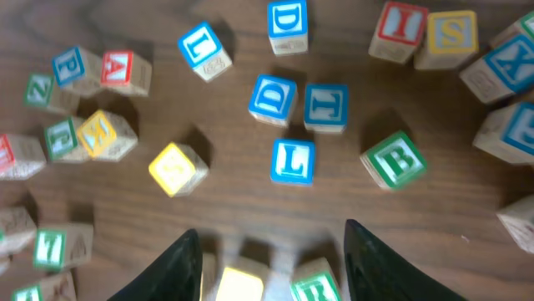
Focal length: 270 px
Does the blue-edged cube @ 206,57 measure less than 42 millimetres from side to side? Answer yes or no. Yes
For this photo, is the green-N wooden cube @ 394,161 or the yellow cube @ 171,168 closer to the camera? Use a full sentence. Depth-wise, of the green-N wooden cube @ 394,161 and the yellow cube @ 171,168, the nearer is the green-N wooden cube.
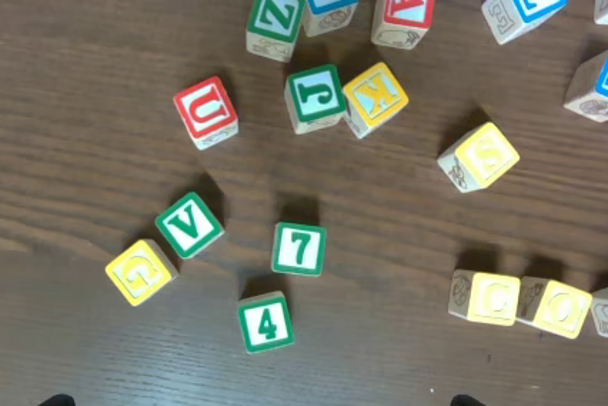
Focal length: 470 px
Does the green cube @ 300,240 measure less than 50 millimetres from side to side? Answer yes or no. Yes
